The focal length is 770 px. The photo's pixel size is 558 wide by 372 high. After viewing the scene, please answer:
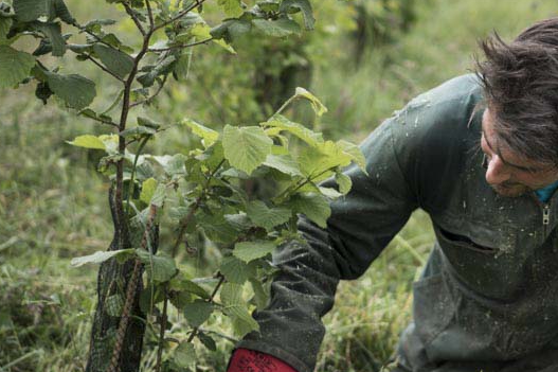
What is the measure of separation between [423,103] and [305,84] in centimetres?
173

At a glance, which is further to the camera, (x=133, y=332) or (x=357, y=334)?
(x=357, y=334)

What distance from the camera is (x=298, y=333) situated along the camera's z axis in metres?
1.68

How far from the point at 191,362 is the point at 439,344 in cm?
74

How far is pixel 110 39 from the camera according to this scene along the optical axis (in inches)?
56.9

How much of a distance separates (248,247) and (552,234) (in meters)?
0.80

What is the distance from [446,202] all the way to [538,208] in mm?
232

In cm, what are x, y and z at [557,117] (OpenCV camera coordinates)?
(56, -14, 148)

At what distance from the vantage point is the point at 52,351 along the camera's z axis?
7.77ft

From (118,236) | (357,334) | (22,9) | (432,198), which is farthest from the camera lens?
(357,334)

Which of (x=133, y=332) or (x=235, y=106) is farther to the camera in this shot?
(x=235, y=106)

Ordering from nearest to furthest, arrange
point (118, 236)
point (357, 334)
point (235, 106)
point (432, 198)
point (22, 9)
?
point (22, 9) → point (118, 236) → point (432, 198) → point (357, 334) → point (235, 106)

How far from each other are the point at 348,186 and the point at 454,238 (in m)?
0.51

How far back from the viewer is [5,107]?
12.1ft

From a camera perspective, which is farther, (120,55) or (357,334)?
(357,334)

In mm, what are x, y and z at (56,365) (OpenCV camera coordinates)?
(-576, 474, 2196)

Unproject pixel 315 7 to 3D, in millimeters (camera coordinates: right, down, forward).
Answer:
(137, -662, 2855)

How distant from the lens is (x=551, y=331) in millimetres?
1910

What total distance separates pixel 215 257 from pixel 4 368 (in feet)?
2.90

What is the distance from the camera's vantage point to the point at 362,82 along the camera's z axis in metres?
4.01

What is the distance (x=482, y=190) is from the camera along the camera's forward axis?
5.90 ft

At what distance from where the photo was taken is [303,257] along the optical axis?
5.75 ft

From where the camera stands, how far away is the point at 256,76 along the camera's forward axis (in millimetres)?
3209
